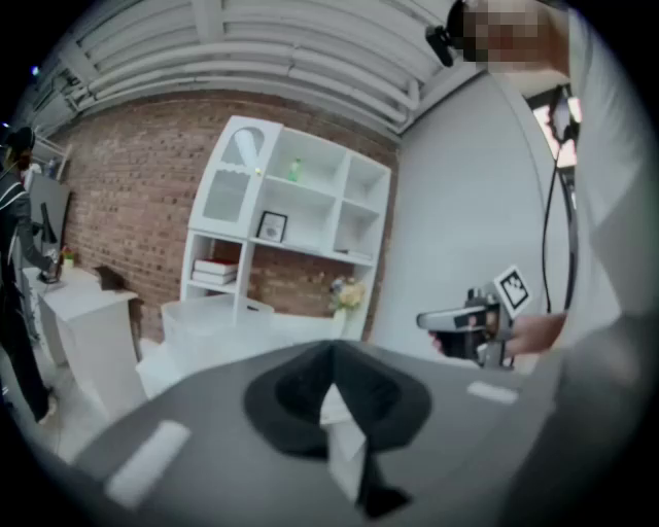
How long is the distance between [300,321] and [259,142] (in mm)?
1099

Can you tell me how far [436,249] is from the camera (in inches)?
34.06

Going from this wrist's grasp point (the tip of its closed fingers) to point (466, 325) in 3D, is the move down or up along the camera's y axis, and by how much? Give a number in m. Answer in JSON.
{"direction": "down", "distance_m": 0.034}

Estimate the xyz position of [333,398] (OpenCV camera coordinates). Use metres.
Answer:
(0.007, 0.473, 0.439)

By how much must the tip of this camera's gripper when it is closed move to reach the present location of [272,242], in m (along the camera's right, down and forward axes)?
(-0.288, -0.155, 0.600)

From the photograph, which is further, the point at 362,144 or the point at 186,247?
the point at 362,144

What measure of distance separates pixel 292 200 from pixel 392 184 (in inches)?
36.70

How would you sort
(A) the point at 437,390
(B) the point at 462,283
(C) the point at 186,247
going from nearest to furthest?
(A) the point at 437,390, (C) the point at 186,247, (B) the point at 462,283

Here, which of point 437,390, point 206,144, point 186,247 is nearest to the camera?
point 437,390

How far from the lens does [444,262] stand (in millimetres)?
798

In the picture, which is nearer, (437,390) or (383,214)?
(437,390)

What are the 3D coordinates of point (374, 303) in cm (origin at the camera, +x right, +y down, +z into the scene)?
(37.0, 33.8, 127.7)

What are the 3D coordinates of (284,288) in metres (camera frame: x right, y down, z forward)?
(-0.320, 0.174, 1.039)

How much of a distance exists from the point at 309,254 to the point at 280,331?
1.792 ft

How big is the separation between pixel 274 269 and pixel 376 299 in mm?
859

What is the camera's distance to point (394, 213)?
50.60 inches

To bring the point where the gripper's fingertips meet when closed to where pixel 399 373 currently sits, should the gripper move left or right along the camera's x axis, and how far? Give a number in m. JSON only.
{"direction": "right", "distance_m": 0.021}

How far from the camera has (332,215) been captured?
83.2cm

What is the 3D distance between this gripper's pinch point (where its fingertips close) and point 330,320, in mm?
1028

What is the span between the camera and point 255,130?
2.051ft

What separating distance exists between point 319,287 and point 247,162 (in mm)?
898

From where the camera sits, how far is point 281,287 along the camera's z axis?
1.032 meters

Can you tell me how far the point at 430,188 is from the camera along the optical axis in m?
0.939

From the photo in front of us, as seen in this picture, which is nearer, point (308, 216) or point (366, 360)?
point (366, 360)

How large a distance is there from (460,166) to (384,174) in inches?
19.91

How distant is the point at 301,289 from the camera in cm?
107.5

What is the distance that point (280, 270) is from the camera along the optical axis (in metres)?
1.024
